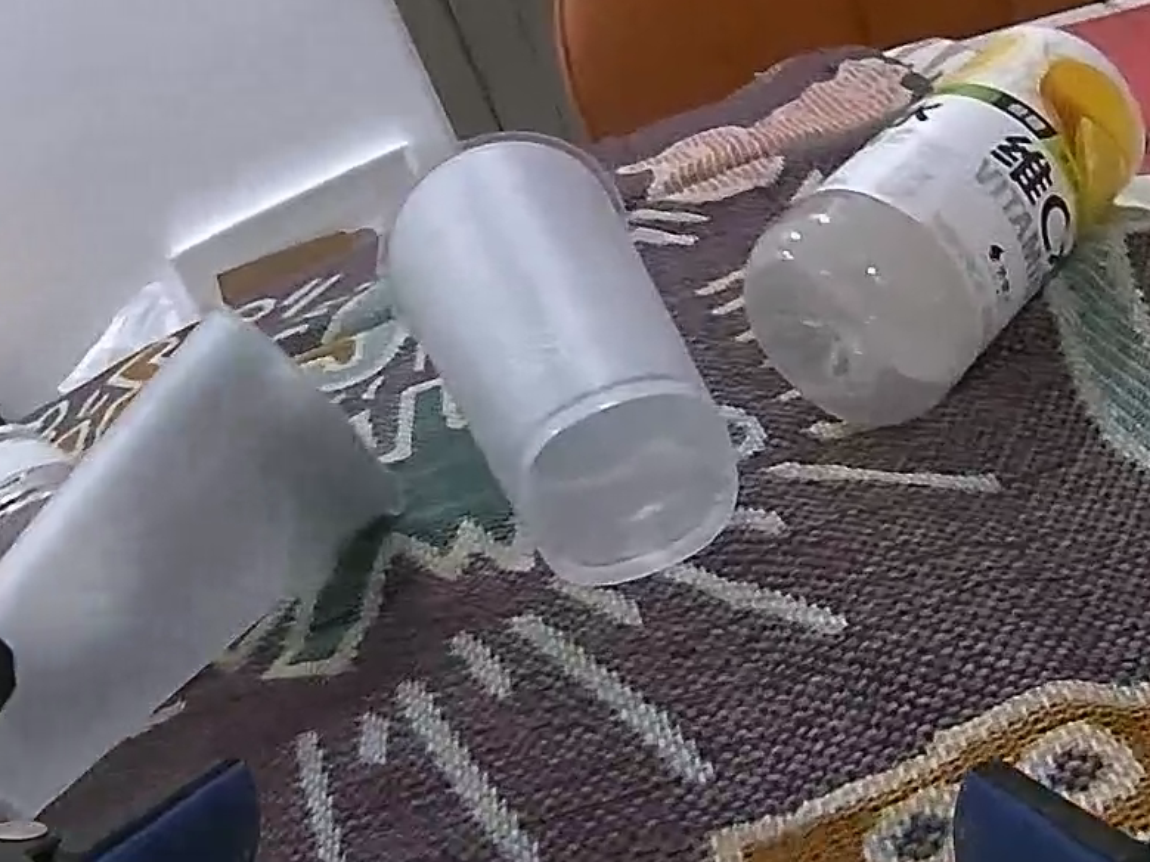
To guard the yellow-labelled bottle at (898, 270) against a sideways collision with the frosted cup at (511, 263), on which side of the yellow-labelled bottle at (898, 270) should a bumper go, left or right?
left
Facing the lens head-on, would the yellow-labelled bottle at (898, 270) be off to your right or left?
left
